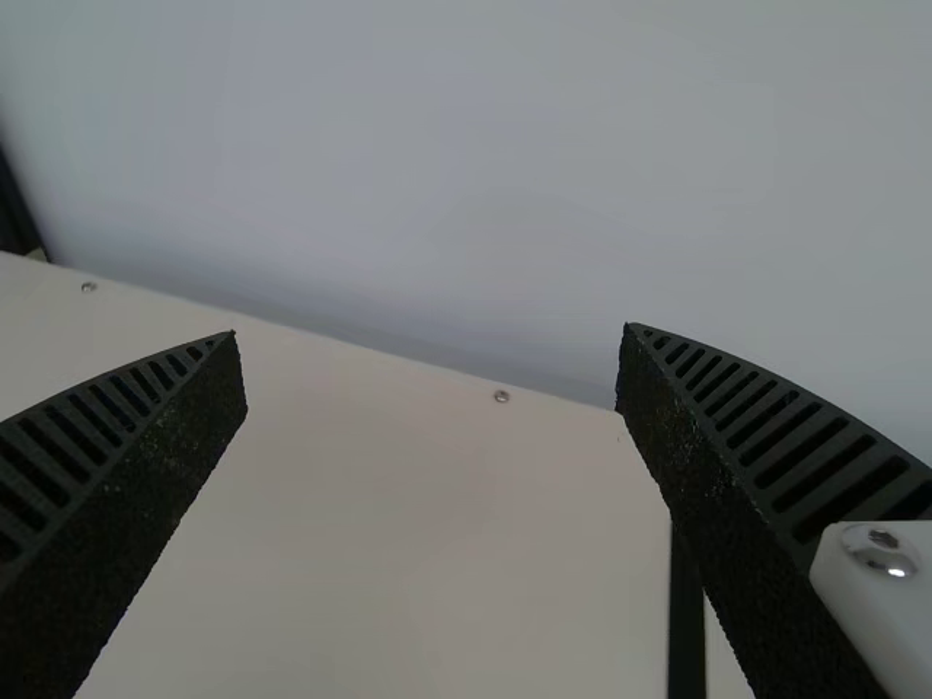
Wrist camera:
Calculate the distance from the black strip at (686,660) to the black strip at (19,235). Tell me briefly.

Estimated: 29.2 inches.

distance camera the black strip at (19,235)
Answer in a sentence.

The depth is 24.0 inches.

